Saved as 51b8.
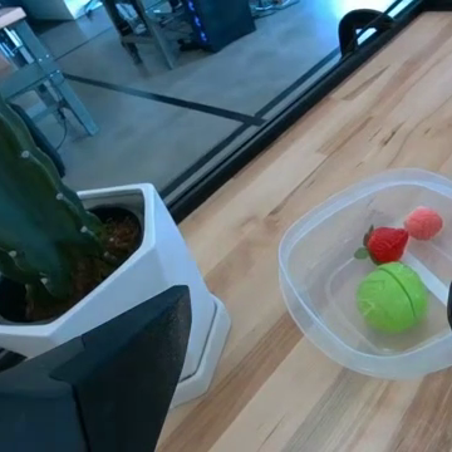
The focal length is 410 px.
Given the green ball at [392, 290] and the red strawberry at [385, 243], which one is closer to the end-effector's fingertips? green ball
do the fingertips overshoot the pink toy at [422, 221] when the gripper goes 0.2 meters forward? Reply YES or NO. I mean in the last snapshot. NO
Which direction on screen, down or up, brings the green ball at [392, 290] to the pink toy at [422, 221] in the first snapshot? up
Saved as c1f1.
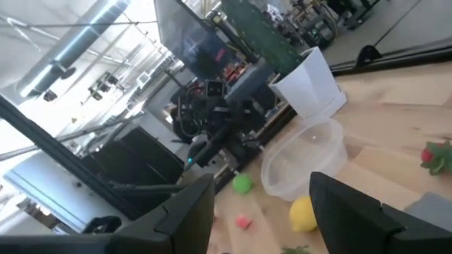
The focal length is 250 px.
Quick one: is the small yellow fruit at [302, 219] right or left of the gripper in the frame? right
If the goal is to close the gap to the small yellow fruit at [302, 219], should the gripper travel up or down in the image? down
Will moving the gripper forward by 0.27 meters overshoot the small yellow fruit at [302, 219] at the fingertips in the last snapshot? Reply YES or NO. YES
